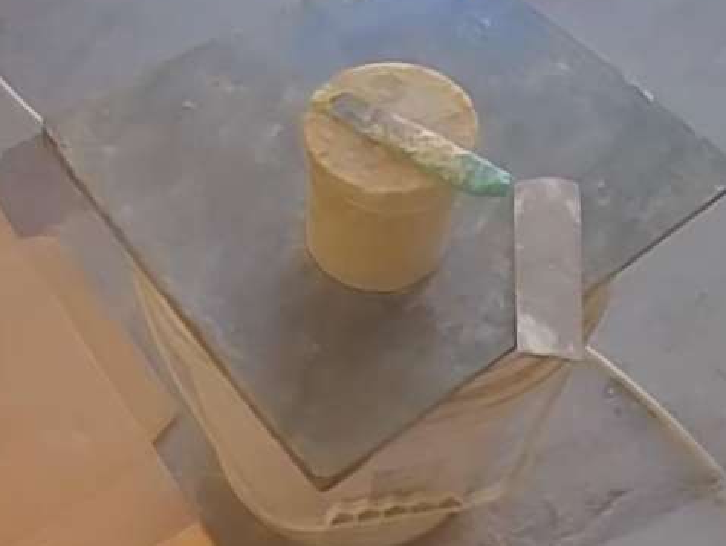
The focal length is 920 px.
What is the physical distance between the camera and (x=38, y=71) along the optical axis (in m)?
1.080

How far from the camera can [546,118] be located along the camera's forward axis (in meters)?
0.572

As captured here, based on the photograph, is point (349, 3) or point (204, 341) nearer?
point (204, 341)

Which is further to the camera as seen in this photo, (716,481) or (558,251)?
(716,481)

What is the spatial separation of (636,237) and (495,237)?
84mm

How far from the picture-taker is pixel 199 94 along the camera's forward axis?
0.564 m

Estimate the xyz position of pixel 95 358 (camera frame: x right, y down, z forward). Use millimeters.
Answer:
(-255, 81, 880)

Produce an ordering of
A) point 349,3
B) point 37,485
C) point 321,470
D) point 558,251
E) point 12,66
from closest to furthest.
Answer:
point 321,470, point 558,251, point 349,3, point 37,485, point 12,66

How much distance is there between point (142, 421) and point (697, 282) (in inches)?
23.37

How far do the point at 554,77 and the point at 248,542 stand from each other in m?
0.472

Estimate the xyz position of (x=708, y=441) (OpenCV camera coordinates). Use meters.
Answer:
(0.329, 0.160, 0.870)

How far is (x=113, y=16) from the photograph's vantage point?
3.729 ft

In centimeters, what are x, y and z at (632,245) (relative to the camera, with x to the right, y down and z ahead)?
(15.7, -1.6, 53.3)

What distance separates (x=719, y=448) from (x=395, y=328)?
51.3 cm

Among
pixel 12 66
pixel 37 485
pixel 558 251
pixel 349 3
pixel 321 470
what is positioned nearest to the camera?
pixel 321 470

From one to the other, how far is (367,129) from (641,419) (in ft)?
1.834

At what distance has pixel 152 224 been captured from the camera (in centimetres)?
50.9

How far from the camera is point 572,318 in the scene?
50.0 centimetres

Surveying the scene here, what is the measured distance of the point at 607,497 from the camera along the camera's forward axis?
849 millimetres

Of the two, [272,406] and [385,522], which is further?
[385,522]

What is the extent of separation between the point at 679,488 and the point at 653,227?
15.82 inches

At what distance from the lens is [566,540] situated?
2.711 feet

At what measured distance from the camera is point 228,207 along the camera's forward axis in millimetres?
525
